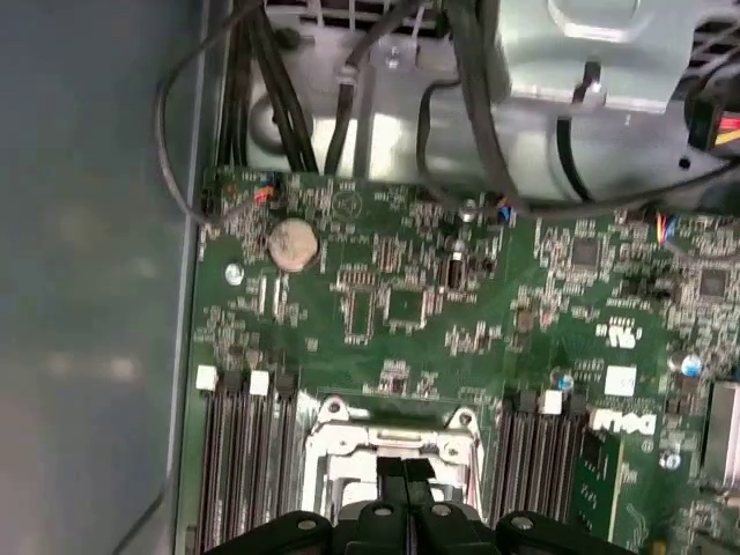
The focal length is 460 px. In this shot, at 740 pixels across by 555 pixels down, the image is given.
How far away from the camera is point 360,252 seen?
0.19 metres

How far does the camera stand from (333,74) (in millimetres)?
203

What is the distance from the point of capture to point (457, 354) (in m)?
0.20

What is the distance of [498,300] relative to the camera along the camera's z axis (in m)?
0.19

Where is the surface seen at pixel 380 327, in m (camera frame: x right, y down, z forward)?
(0.005, 0.019, 0.193)

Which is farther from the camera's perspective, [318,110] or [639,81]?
[318,110]

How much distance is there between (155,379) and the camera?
0.551 feet

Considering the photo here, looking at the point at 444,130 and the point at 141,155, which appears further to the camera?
the point at 444,130

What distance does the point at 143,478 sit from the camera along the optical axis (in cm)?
16.5

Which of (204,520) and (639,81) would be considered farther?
(204,520)

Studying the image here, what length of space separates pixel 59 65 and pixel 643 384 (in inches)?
9.09

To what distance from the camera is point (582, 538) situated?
0.09 metres

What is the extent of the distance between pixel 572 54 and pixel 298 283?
0.13 m

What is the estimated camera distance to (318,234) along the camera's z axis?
189mm

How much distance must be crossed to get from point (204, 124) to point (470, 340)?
143mm

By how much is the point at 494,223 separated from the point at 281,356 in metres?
0.11

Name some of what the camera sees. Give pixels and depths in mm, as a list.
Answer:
- grey case wall (94, 279): 121 mm

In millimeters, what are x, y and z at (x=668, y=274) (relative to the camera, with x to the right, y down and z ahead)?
(129, -4, 195)
